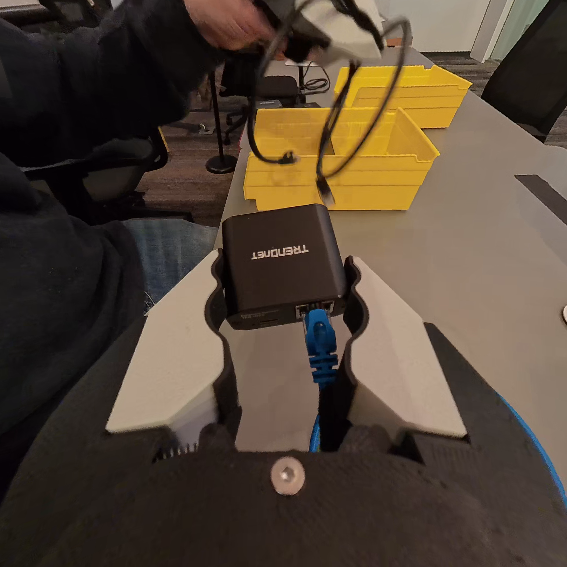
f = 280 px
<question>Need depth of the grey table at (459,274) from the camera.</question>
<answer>39.3 cm</answer>
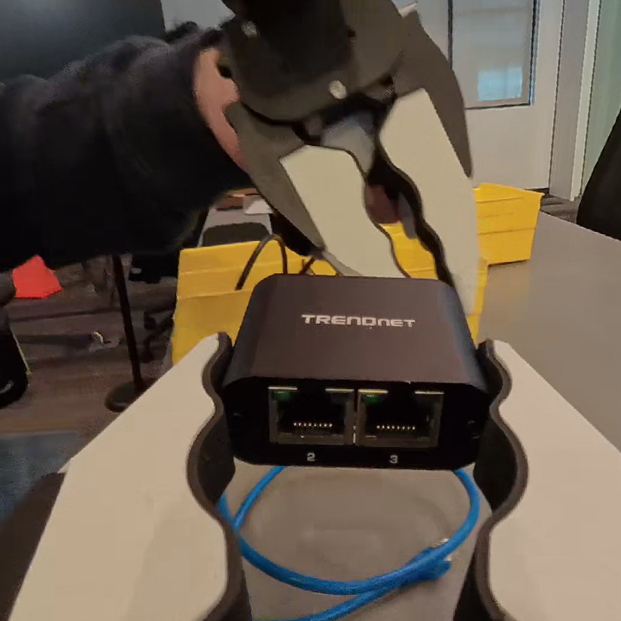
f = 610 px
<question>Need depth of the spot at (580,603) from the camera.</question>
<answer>6.5 cm</answer>
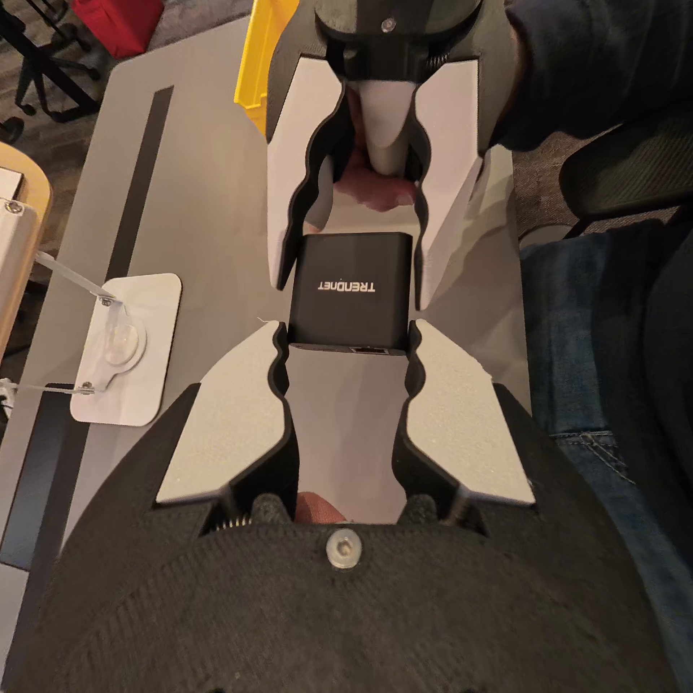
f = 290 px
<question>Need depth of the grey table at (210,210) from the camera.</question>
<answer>45.9 cm</answer>
